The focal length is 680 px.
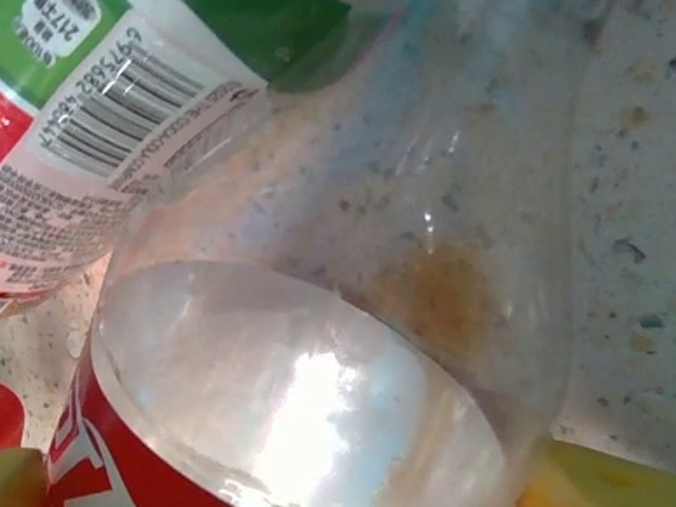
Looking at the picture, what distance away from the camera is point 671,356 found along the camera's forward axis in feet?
0.334

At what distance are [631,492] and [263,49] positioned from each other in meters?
0.066

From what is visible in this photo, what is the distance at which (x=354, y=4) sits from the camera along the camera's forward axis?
0.088 m

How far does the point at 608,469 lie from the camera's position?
0.281ft

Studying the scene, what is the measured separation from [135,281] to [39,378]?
138 millimetres

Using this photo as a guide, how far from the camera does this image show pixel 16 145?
3.69 inches

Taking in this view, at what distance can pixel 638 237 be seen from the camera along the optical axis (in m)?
0.103

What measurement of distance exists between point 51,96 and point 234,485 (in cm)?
5.5

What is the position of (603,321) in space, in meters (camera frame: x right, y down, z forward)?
(0.040, 0.010, 0.107)

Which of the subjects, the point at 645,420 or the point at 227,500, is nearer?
the point at 227,500

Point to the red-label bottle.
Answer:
(412, 244)

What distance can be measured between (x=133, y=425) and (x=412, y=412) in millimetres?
29

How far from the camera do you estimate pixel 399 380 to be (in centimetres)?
7.1

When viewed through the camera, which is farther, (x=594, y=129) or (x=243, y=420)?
(x=594, y=129)

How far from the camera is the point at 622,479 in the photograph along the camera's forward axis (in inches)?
3.28

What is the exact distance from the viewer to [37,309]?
0.194m

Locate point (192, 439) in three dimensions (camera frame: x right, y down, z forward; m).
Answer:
(-0.015, 0.019, 0.070)

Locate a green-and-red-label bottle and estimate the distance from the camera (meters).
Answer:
(47, 103), 0.087 meters
